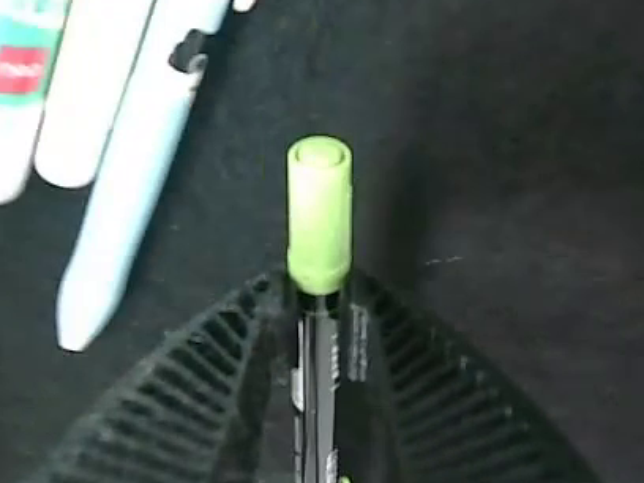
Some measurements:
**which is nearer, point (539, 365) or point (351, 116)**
Pretty sure it's point (351, 116).

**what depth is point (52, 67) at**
Roughly 12.6 cm.

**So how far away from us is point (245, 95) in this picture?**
13.5 cm or so.

